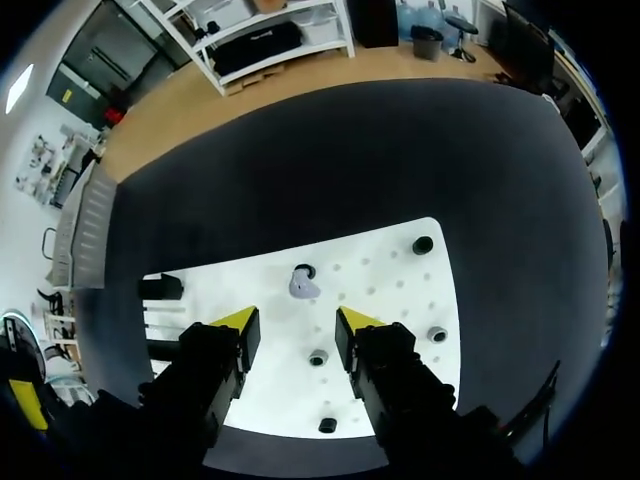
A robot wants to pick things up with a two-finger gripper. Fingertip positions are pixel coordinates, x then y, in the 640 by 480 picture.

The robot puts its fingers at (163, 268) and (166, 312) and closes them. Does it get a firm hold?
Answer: Yes

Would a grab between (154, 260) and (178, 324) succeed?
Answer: Yes

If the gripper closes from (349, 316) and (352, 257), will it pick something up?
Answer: No

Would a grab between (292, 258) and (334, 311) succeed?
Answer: Yes

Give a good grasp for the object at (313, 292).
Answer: [[311, 313], [316, 255]]

